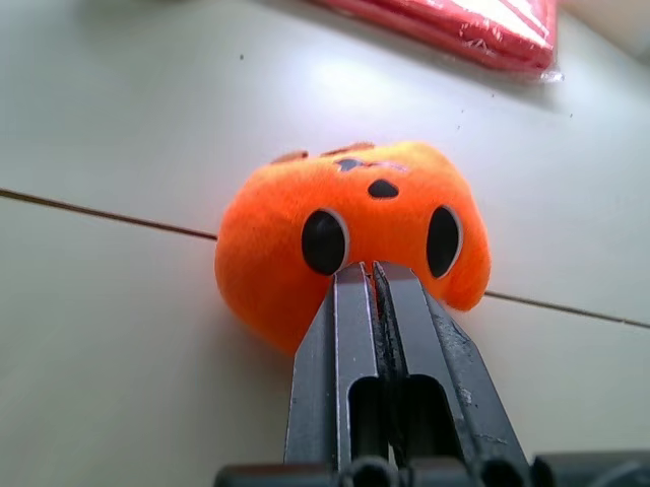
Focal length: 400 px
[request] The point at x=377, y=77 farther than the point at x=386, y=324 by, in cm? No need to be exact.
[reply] around 18 centimeters
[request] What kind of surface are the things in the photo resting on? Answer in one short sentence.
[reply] They are resting on a smooth, pale surface with a thin dark seam running across it.
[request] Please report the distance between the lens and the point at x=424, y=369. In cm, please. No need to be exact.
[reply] around 6 centimeters
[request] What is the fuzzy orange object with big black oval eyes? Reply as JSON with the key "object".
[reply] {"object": "plush toy"}
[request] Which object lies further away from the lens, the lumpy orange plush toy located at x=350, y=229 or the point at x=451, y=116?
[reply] the point at x=451, y=116
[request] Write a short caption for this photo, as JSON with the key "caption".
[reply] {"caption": "A dark gripper pointing at an orange plush toy, with a shiny red package behind it"}
